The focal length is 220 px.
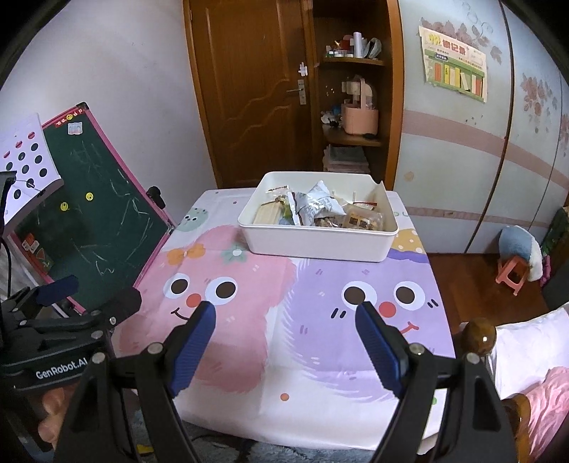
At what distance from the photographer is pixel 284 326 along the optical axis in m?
0.340

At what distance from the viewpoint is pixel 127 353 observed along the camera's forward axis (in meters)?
0.300

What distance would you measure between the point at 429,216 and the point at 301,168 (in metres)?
1.022

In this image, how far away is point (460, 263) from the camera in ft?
3.836

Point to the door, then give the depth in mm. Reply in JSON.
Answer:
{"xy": [249, 89], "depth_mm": 1249}

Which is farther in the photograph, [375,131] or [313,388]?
[375,131]

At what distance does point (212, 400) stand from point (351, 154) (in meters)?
1.445

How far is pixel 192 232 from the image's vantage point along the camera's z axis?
557mm

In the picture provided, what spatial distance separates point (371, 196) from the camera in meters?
0.556

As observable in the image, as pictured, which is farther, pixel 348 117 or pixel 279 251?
pixel 348 117

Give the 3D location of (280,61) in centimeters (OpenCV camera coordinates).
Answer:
(-3.5, -123.7, 107.9)

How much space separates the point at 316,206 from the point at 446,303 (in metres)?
1.137

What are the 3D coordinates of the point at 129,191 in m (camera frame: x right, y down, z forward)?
(-0.574, -0.199, 0.636)

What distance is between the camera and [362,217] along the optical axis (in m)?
0.427

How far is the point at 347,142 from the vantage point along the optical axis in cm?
94.8

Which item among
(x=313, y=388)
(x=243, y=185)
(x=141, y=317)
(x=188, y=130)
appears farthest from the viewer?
(x=243, y=185)

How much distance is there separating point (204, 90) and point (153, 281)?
1517mm

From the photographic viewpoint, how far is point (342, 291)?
1.238 feet
